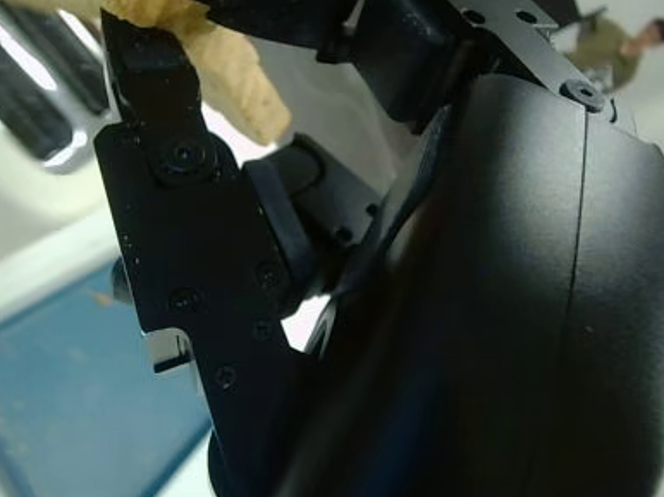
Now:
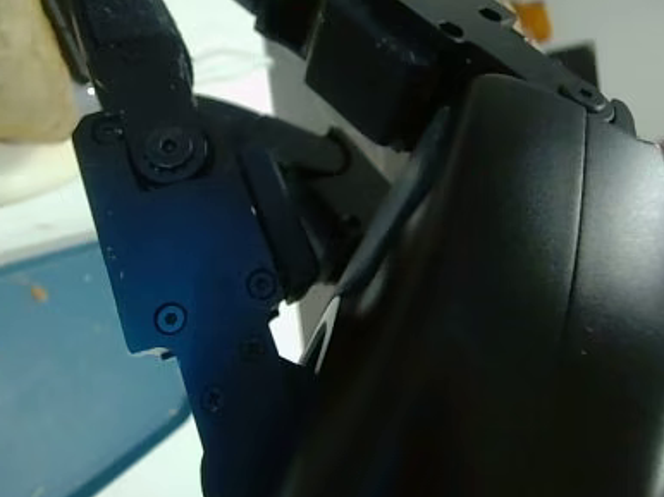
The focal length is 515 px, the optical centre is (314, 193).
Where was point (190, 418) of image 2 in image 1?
hidden
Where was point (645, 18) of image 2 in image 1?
out of view
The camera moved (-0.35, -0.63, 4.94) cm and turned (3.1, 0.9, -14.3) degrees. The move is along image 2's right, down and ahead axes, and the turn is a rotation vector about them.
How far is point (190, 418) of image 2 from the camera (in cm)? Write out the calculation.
Match in image 1: hidden, so can't triangulate
Depth: about 44.2 cm
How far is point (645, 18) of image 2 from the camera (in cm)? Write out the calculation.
Match in image 1: out of view, so can't triangulate
Depth: about 401.5 cm
